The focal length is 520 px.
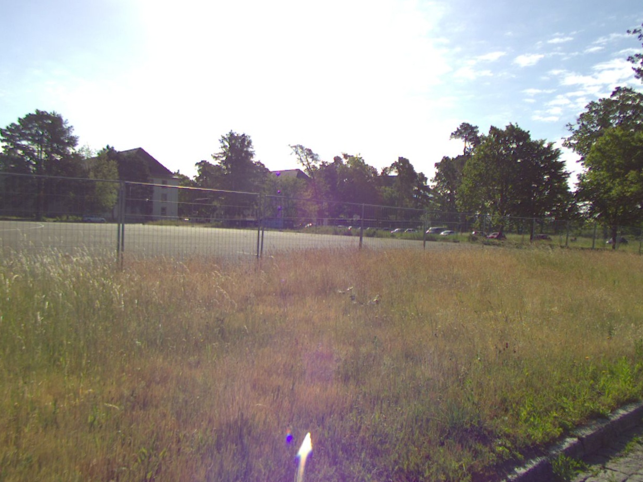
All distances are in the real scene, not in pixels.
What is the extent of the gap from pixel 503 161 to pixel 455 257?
4558 centimetres

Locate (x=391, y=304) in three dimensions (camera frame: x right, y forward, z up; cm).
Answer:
(90, 695, -80)

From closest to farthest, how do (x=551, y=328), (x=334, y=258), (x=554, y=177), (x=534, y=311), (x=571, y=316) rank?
(x=551, y=328) → (x=571, y=316) → (x=534, y=311) → (x=334, y=258) → (x=554, y=177)

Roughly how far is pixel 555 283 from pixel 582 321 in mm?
2254

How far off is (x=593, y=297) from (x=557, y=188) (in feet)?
148

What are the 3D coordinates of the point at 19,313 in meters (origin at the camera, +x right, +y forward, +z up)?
(-3.03, 5.00, -0.70)

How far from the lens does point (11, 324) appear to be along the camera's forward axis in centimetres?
444

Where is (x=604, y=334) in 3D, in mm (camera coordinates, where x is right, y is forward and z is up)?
(3411, 6661, -1100)

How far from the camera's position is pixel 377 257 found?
35.3 ft

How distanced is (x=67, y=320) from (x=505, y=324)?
491 centimetres

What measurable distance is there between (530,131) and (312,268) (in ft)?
161

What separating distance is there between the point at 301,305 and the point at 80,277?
317 cm

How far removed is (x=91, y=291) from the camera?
18.2 ft

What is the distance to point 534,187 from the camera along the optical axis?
4937 cm

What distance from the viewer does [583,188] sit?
47602 mm

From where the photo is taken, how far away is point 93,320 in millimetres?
4593

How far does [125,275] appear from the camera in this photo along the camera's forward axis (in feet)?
23.4

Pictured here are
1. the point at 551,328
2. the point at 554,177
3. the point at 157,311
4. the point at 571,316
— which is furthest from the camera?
the point at 554,177

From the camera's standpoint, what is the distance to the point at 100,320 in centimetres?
473

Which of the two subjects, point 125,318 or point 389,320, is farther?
point 389,320

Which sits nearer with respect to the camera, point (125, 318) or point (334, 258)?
point (125, 318)

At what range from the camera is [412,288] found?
27.3 feet

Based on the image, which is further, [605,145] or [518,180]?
[518,180]
